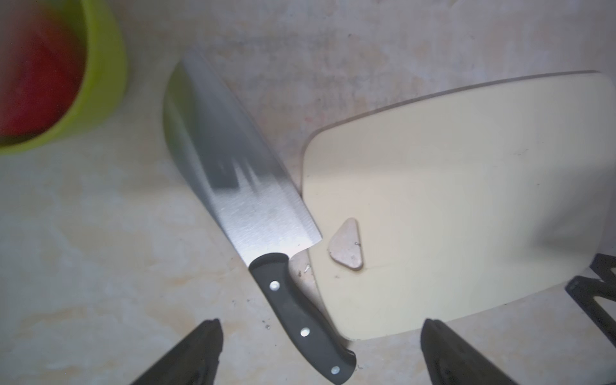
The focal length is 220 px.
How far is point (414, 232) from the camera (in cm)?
18.7
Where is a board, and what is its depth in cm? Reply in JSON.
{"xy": [471, 178], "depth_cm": 18.1}
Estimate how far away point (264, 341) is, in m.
0.193
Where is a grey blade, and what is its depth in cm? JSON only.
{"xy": [232, 170], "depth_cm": 15.6}
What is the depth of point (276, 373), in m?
0.202
